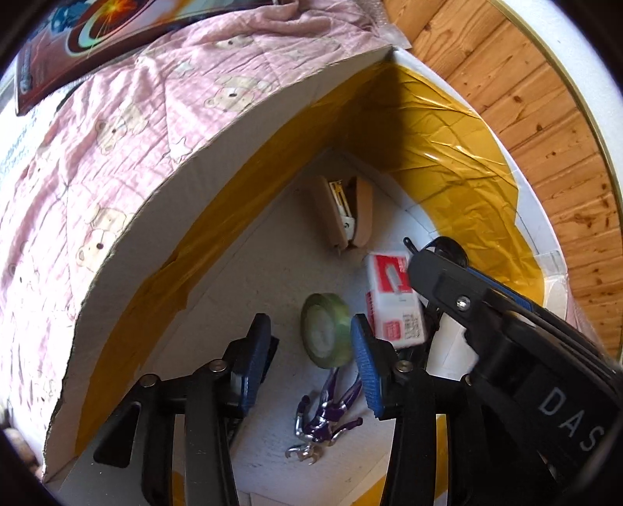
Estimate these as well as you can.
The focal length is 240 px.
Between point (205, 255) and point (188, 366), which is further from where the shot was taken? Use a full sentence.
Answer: Of point (188, 366) and point (205, 255), the camera is farther from point (188, 366).
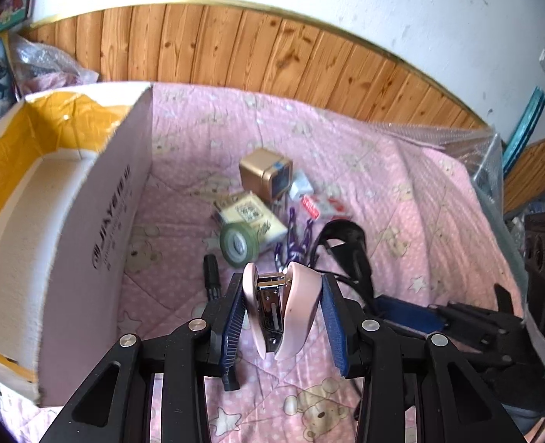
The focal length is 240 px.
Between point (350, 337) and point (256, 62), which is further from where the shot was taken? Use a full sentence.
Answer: Of point (256, 62) and point (350, 337), the camera is farther from point (256, 62).
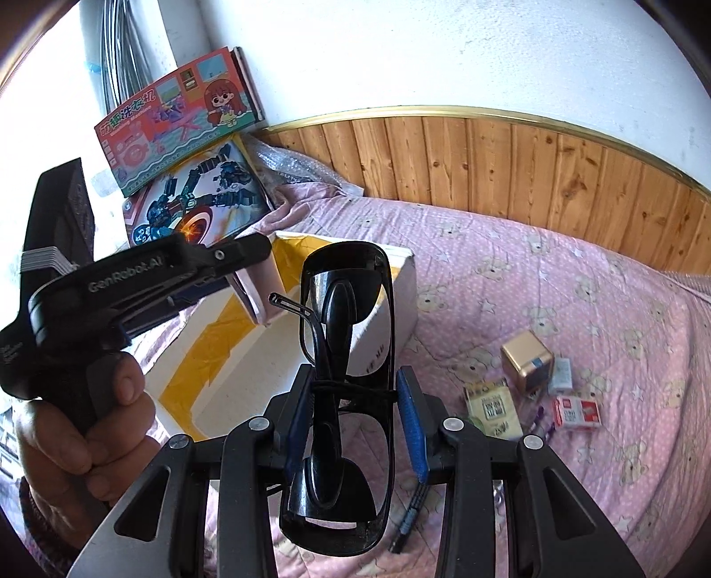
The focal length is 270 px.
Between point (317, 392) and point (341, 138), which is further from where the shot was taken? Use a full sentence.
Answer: Of point (341, 138) and point (317, 392), the camera is farther from point (341, 138).
